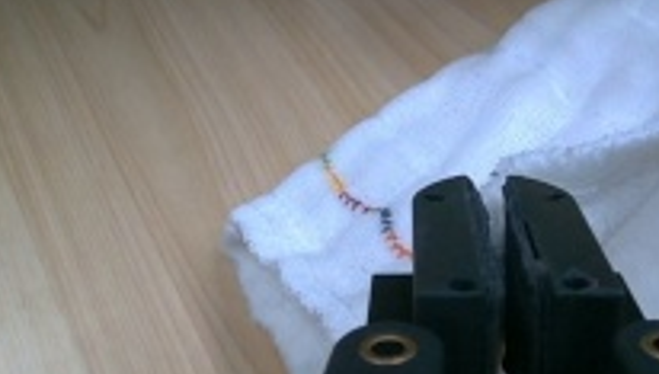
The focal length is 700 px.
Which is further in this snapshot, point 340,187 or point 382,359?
point 340,187

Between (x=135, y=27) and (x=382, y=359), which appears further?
(x=135, y=27)

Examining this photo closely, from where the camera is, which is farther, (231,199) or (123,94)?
(123,94)

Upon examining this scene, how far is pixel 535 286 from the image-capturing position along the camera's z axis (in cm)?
7.8

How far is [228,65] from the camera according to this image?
0.239 m

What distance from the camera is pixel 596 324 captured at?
0.072 meters

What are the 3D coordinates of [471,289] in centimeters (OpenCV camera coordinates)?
(1.6, 1.2, 7.9)

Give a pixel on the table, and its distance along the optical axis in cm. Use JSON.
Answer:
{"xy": [78, 43], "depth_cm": 24.4}

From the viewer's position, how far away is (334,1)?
25.8cm

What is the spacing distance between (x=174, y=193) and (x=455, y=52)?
107mm

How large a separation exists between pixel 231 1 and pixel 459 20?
0.082m

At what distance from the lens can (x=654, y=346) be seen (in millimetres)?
67

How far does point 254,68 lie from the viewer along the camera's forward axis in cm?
23.8

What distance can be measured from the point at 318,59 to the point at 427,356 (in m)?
0.183

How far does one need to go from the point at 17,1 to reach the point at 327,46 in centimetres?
10.7

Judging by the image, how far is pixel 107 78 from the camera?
0.235 meters

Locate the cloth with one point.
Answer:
(651, 107)

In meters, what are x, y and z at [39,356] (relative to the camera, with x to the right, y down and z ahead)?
(-0.069, 0.041, 0.181)

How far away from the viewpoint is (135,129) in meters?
0.222
